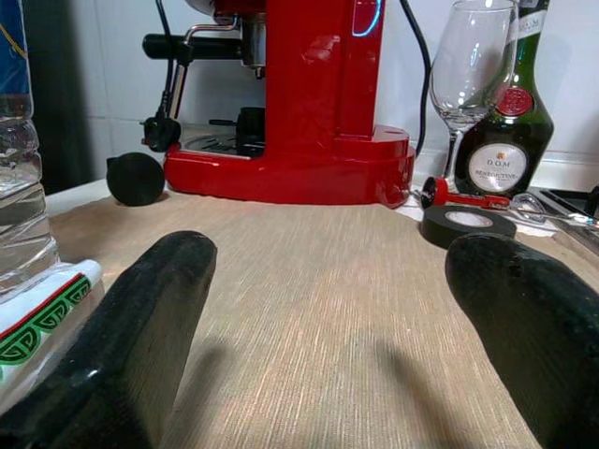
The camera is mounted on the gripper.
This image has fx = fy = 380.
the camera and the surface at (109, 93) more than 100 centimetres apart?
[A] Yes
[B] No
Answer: [B] No
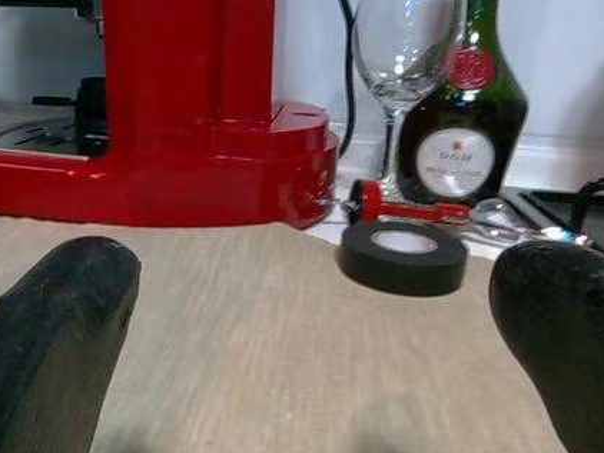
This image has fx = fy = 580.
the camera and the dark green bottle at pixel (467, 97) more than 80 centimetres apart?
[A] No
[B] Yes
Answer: [A] No
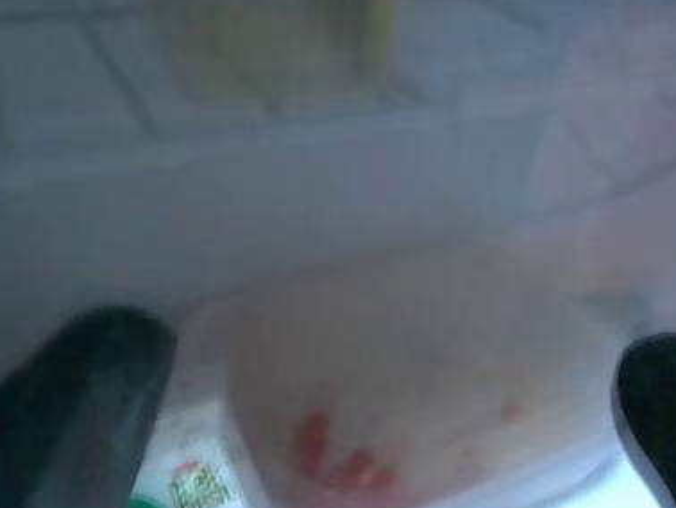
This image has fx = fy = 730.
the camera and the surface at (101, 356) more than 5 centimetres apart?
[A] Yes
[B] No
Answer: [A] Yes
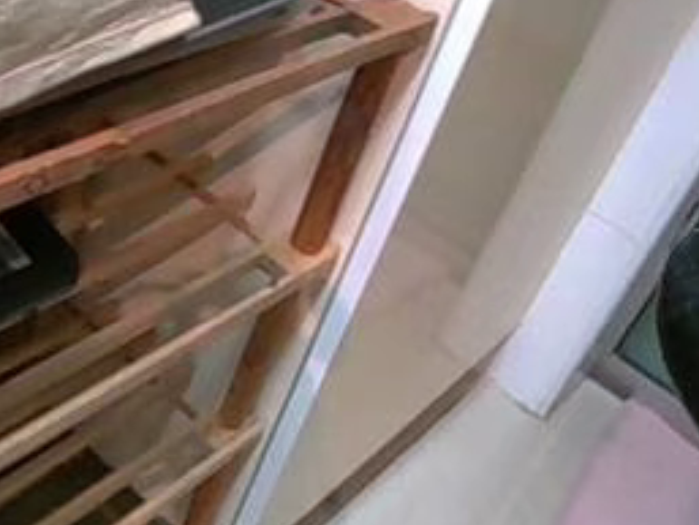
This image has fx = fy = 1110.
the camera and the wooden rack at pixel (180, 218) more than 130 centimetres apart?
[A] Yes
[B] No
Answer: [B] No
